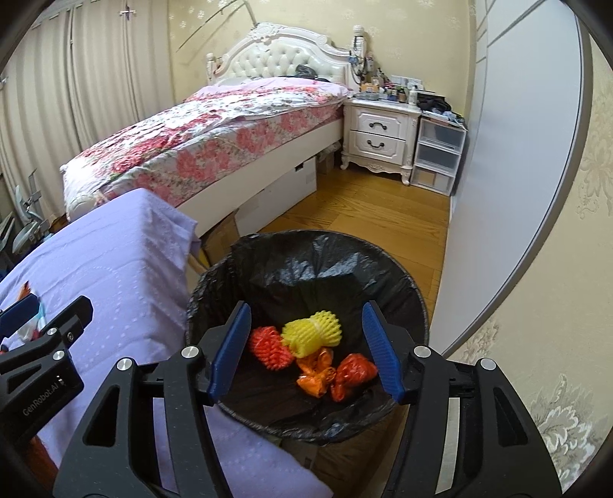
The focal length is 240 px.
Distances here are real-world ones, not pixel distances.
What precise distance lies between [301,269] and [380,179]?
59.54 inches

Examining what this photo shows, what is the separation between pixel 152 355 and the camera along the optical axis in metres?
0.136

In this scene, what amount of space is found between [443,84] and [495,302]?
1.818m

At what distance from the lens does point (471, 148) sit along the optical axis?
1042 mm

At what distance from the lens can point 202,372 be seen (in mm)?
66

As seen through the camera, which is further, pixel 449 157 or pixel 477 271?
pixel 449 157

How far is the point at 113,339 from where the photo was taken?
13.6 cm

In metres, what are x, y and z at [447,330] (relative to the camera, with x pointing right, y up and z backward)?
(0.382, -0.228, -0.536)

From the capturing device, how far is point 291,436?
0.480ft

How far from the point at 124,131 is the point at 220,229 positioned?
52.94 inches

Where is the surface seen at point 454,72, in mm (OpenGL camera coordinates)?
(1120, 1328, -1154)

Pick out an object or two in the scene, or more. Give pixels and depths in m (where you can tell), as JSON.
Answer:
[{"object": "black liner", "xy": [336, 269], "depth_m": 0.323}, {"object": "yellow foam net", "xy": [313, 331]}, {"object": "red foam net", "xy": [267, 346]}, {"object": "white wardrobe door", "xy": [518, 153]}]

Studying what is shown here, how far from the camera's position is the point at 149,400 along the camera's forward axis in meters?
0.057

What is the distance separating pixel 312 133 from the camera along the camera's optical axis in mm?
1270

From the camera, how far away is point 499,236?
38.0cm

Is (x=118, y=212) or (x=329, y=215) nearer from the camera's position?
(x=118, y=212)

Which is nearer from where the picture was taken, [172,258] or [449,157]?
[172,258]

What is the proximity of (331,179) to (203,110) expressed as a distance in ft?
3.253
